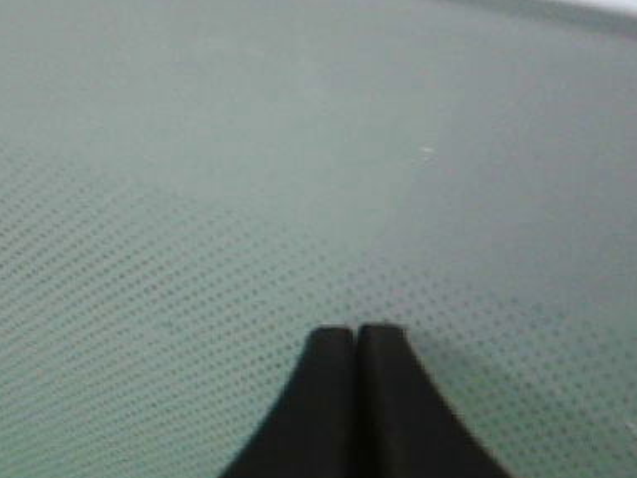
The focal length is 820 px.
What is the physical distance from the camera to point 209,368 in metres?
0.142

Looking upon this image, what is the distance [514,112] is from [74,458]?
11.9 centimetres

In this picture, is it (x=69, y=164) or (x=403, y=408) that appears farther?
(x=69, y=164)

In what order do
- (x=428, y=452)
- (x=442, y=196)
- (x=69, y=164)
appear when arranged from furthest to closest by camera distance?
(x=69, y=164) → (x=442, y=196) → (x=428, y=452)

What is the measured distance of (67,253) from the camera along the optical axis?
0.140 m

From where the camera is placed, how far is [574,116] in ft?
0.311

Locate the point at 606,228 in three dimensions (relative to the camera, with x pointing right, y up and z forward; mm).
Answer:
(36, 1, 101)

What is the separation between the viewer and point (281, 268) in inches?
4.88

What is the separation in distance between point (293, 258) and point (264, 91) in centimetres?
2.7

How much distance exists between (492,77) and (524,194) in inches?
0.63

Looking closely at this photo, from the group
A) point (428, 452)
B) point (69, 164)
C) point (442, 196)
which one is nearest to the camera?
point (428, 452)

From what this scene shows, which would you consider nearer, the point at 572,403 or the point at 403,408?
the point at 403,408

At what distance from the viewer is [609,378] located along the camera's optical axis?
0.370 feet

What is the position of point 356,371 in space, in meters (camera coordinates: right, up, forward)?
(0.005, -0.017, 0.106)

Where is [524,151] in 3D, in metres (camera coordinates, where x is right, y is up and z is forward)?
(0.025, 0.011, 0.099)

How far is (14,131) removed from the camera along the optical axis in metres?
0.129

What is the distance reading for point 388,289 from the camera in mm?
119

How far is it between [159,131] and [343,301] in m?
0.036

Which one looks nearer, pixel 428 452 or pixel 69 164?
pixel 428 452

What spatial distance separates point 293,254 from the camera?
122mm

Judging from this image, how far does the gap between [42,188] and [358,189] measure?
0.177 ft

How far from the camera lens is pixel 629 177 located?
0.316ft

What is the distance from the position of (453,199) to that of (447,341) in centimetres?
2.4
